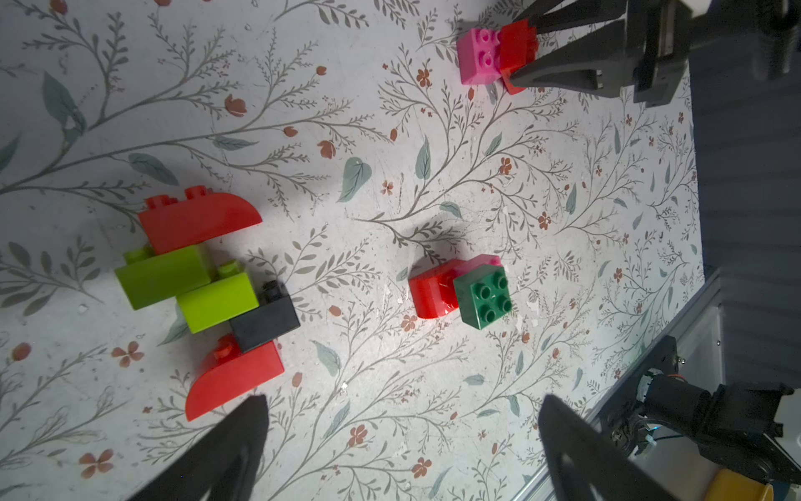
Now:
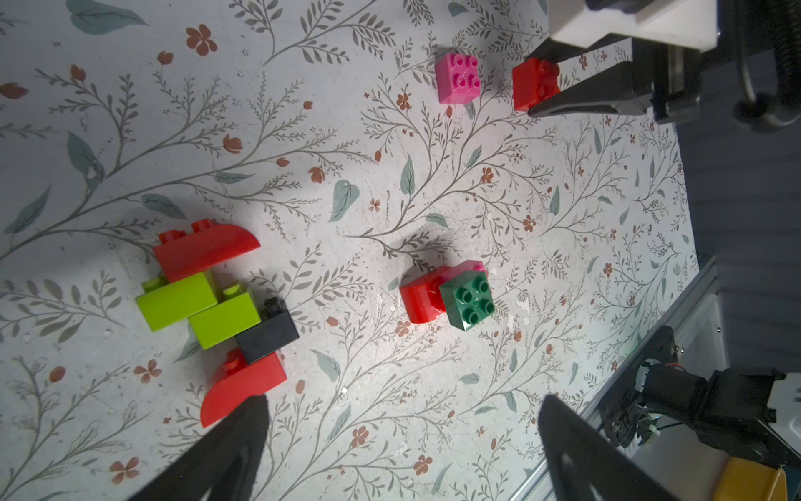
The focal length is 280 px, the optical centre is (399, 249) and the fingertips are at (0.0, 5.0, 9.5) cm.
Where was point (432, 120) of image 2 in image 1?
[452, 101]
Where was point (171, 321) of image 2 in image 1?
[157, 299]
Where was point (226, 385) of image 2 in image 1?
[216, 375]
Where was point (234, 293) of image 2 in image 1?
[230, 272]
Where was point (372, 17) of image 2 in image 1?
out of view
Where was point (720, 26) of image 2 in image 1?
out of view
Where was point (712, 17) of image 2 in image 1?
out of view
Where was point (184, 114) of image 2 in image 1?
[181, 66]
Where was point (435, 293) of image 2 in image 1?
[447, 287]
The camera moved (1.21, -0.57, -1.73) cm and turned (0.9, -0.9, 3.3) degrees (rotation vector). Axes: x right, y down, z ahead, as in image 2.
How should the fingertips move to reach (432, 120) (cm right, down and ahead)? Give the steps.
Match in image 1: (452, 101)
Lens distortion: small
Without the rotation = (452, 101) rotated by (-0.9, 0.9, -3.3) degrees = (448, 103)
Disparity in y = 103 − 120 = -17 px
Pixels from centre = 103 − 249 = -146 px
Depth = (focal length × move down − pixels from centre × move ahead) / disparity = (280 × (-0.57) − (-146) × (-1.73)) / (-17) = (-159.6 − 252.58) / (-17) = -412.18 / (-17) = 24.2 cm
Right of the camera ≈ 2.9 cm
Down from the camera ≈ -10.4 cm
Offset = (right, down, depth) − fingertips = (2.9, -10.4, 24.2) − (0.0, 5.0, 9.5) = (2.9, -15.4, 14.7) cm
Between the fingers? no
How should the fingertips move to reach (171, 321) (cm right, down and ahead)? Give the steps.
Match in image 1: (157, 299)
Lens distortion: small
Without the rotation = (157, 299) rotated by (-0.9, 0.9, -3.3) degrees = (167, 316)
Disparity in y = 316 − 321 = -5 px, too small to triangulate
Estimated depth ≈ 14.8 cm
Right of the camera ≈ -12.1 cm
Down from the camera ≈ 3.6 cm
Offset = (right, down, depth) − fingertips = (-12.1, 3.6, 14.8) − (0.0, 5.0, 9.5) = (-12.1, -1.4, 5.3) cm
Between the fingers? no
